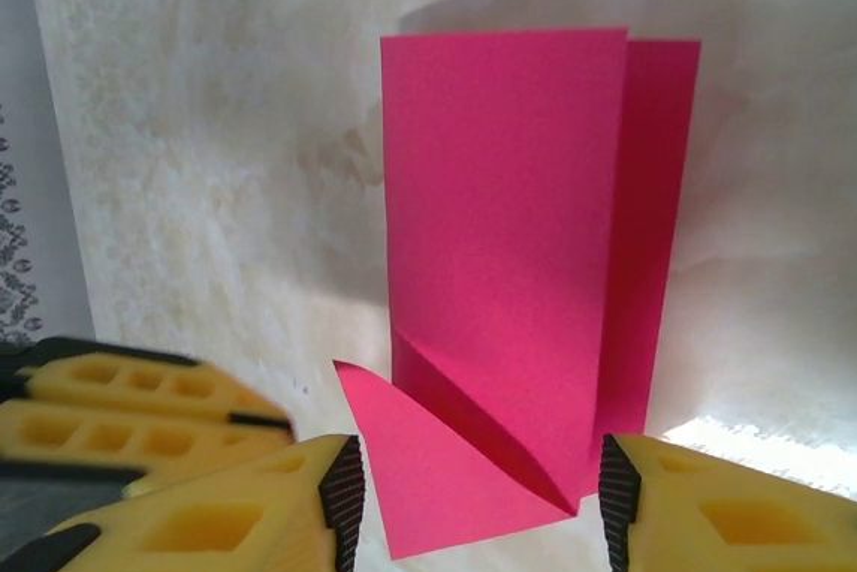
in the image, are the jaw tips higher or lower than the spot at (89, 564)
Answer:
higher
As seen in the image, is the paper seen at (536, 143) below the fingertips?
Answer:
no
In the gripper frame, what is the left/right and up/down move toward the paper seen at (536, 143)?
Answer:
right: 11 mm, up: 38 mm
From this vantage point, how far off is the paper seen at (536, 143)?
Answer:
121 mm
